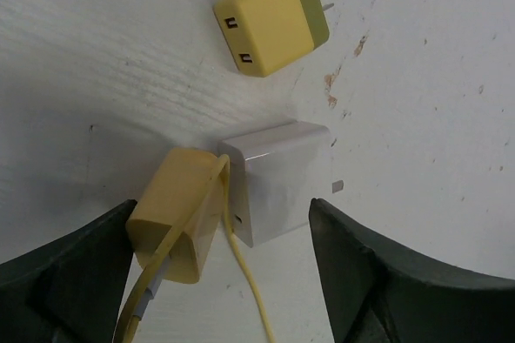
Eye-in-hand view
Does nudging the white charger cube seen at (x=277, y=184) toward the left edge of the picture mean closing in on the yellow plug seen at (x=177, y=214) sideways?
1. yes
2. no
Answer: 1
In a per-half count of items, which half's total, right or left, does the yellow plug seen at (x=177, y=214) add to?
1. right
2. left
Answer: 2
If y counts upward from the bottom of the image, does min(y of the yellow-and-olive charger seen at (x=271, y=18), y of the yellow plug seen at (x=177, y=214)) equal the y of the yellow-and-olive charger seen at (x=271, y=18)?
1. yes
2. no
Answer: 2
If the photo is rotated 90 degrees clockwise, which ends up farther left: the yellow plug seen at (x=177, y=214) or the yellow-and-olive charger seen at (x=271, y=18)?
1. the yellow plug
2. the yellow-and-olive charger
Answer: 1
